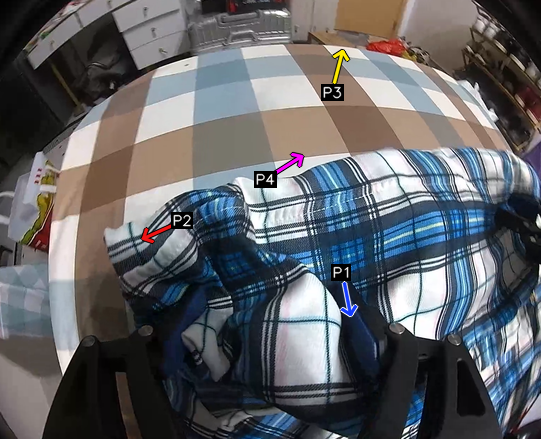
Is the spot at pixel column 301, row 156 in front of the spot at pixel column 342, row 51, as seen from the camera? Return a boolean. True
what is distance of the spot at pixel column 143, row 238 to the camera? 8.5 centimeters.
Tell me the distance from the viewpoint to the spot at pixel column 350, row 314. 8.0 centimeters.
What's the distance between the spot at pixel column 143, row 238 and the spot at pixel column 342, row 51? 31.0 centimeters.
